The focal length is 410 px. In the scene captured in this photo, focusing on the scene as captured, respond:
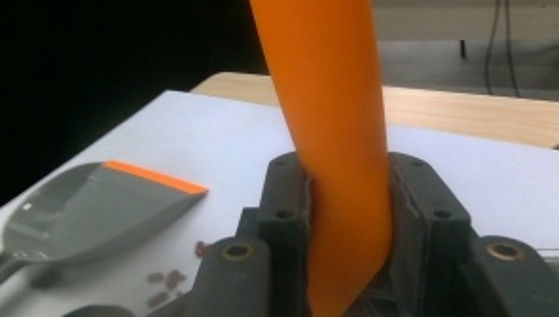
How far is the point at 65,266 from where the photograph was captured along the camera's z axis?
1.270 feet

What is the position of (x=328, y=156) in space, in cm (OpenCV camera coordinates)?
(1.1, 0.0, 8.8)

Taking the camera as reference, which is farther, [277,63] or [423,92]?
[423,92]

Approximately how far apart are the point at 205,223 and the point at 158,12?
1.012 meters

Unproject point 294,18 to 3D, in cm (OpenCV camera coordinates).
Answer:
(0.3, -2.7, 8.0)

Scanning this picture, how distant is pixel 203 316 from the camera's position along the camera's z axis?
55 mm

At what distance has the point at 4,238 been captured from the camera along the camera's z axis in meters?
0.385

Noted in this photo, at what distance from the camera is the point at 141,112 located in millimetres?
619

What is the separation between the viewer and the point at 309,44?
81 mm

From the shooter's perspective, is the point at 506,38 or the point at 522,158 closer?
the point at 522,158

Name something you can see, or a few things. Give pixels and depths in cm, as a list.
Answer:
- grey dustpan (86, 211): 44.7 cm
- orange brush (324, 50): 8.2 cm

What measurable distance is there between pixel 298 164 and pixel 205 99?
0.512 meters

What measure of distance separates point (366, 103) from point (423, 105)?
401mm

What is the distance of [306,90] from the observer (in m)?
0.085

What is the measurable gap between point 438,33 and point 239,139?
118.4 centimetres

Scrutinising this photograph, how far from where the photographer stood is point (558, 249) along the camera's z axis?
25.1 centimetres

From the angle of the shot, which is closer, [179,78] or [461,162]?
[461,162]

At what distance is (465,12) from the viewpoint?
4.278 feet
